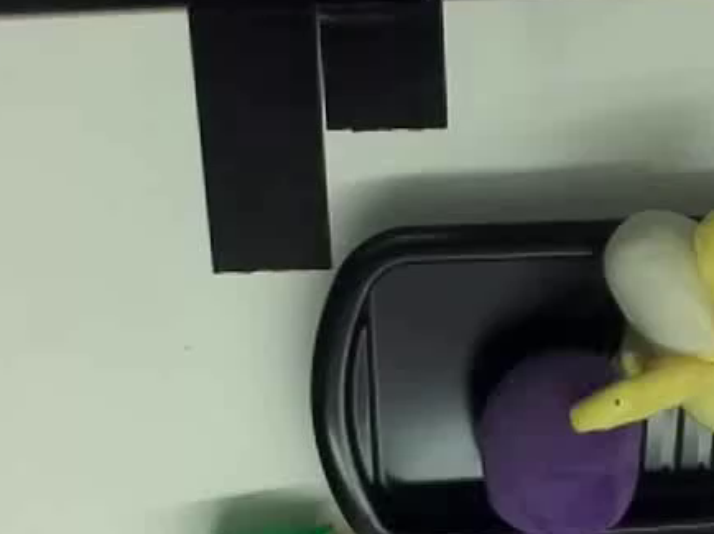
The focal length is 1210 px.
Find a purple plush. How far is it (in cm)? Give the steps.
Location: (561, 474)
Opposite edges: (479, 446), (640, 446)
Apparent size = 640 − 479 = 161 px
Actual size ≈ 6.7 cm
Depth = focal length × actual size ÷ apparent size = 1210 × 6.7 ÷ 161 = 50.4 cm
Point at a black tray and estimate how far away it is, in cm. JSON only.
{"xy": [453, 296], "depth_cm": 51.4}
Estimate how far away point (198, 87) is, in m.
0.481
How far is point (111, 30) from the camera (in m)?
0.469
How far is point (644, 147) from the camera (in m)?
0.509
